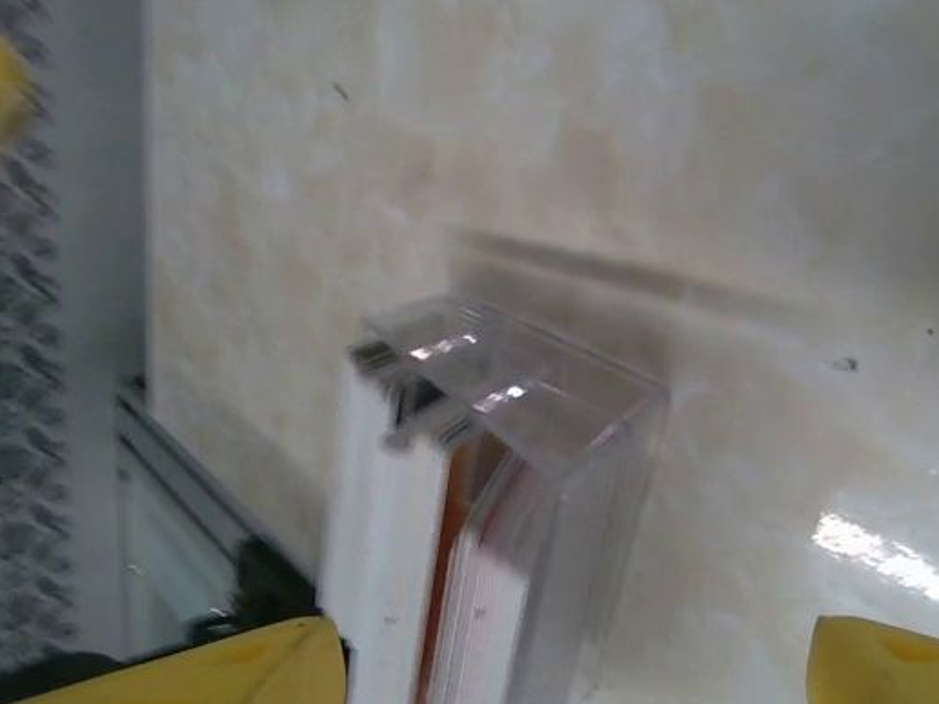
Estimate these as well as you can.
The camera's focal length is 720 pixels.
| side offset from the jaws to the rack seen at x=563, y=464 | left by 0.2 centimetres |
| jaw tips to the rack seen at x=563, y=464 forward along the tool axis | 5.4 centimetres |
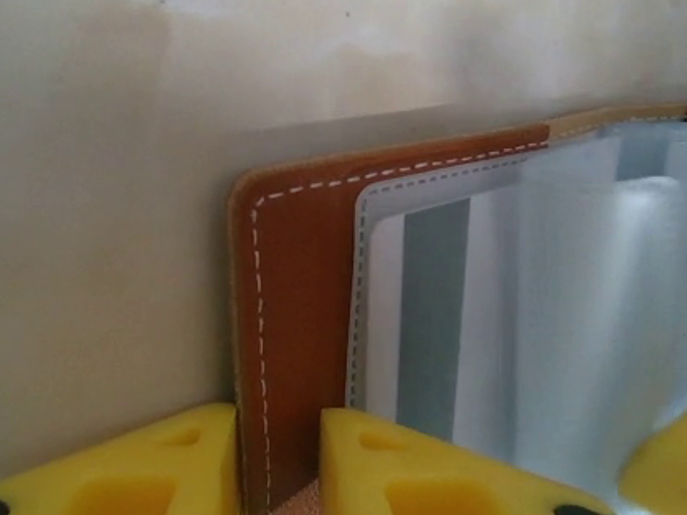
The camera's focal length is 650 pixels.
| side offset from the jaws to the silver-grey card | right by 2.3 centimetres |
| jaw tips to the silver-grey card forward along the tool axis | 1.3 centimetres |
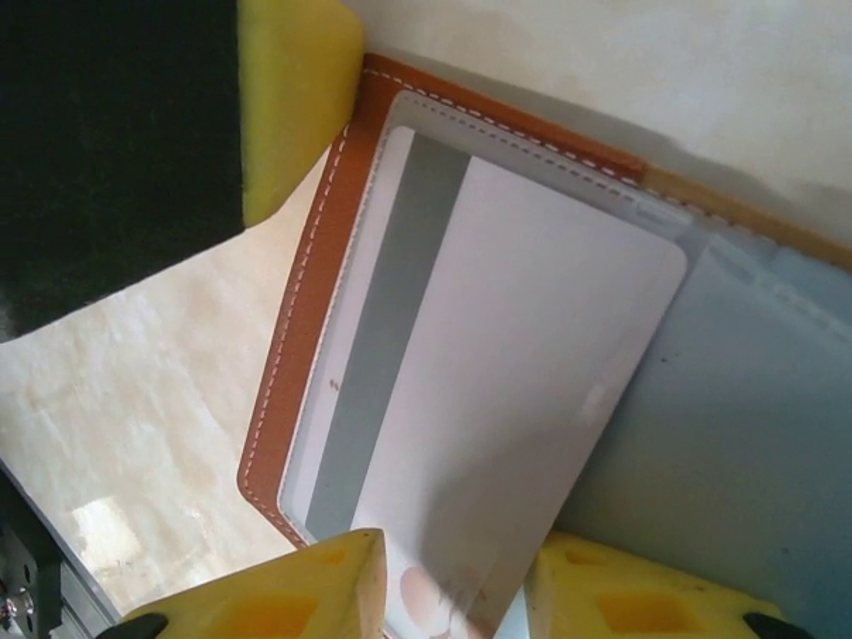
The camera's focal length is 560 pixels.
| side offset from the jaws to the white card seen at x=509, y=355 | right by 0.8 centimetres |
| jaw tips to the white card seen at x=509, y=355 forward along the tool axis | 1.1 centimetres |
